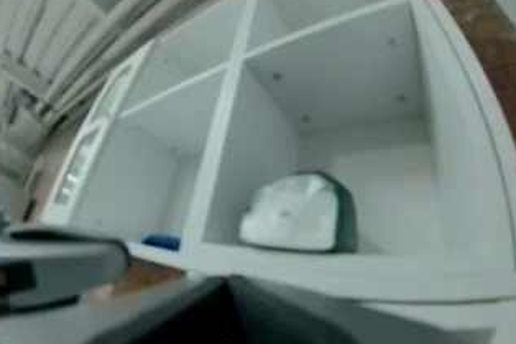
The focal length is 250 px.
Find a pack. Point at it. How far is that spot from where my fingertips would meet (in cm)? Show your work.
Where the fingertips would meet: at (210, 272), depth ≈ 10.7 cm
Pack: at (299, 209), depth ≈ 20.2 cm
Ahead = object depth - fingertip depth = 20.2 - 10.7 = 9.5 cm
Right of the fingertips ≈ 7.0 cm
Down from the fingertips ≈ -0.8 cm
Straight-line distance = sqrt(ahead^2 + right^2 + down^2) = sqrt(9.5^2 + 7.0^2 + (-0.8)^2) = 11.8 cm
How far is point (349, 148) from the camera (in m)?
0.45
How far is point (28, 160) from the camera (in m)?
3.25
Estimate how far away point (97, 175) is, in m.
0.57
